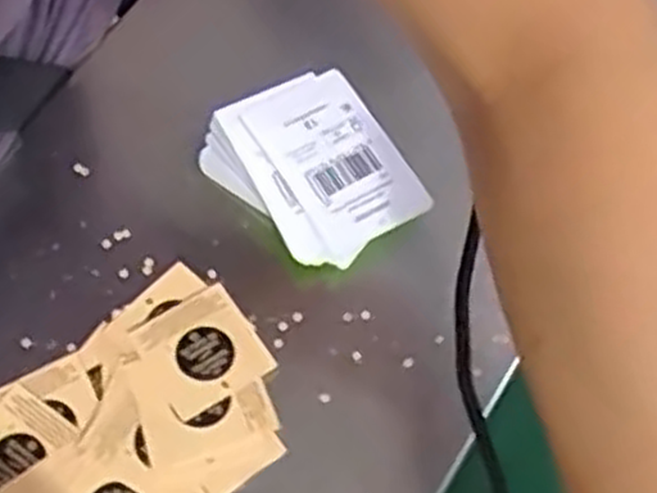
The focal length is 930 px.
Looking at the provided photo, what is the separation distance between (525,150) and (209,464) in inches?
7.07

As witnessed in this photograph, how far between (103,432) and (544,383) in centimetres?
18.4

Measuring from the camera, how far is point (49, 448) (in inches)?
13.75

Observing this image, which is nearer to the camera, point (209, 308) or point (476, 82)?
point (476, 82)

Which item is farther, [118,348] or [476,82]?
[118,348]

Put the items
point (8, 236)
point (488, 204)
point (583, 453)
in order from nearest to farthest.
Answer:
1. point (583, 453)
2. point (488, 204)
3. point (8, 236)

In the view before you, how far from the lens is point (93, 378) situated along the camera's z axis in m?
0.36

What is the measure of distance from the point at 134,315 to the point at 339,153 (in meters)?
0.11

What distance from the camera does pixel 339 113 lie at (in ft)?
1.32

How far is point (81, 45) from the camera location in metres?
0.43

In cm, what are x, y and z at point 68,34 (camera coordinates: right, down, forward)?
(-12.0, -9.8, 42.7)

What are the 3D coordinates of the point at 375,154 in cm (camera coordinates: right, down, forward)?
(2.0, -3.9, 39.4)

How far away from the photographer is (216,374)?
1.184 feet

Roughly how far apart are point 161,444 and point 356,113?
16.1cm

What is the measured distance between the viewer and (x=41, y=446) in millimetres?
350

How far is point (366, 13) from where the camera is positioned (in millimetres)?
752

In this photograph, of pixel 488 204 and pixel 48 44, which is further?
pixel 48 44

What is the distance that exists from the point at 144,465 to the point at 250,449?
4.0 cm

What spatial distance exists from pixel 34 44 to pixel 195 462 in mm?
200

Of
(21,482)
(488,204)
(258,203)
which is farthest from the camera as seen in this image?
(258,203)

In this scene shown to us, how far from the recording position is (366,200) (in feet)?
1.26

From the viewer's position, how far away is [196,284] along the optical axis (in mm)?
380

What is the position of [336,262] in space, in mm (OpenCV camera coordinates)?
(3, 7, 383)
